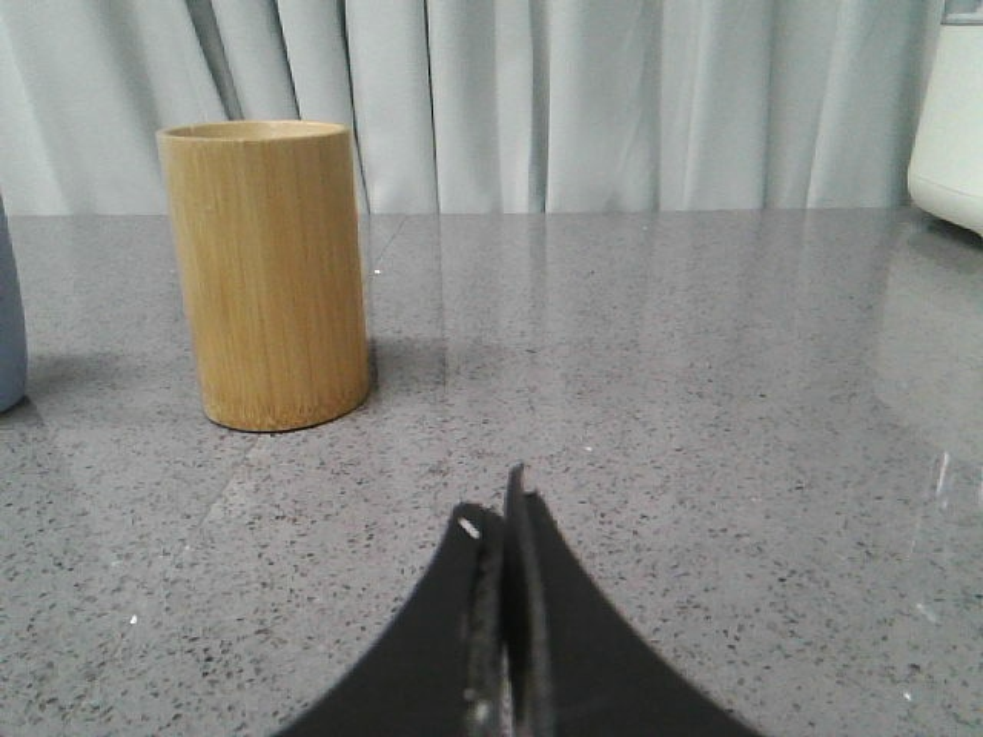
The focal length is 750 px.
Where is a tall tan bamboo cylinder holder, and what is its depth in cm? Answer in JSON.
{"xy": [261, 191], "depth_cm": 30.6}
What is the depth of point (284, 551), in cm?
26.7
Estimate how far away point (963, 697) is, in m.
0.202
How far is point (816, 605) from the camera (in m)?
0.236
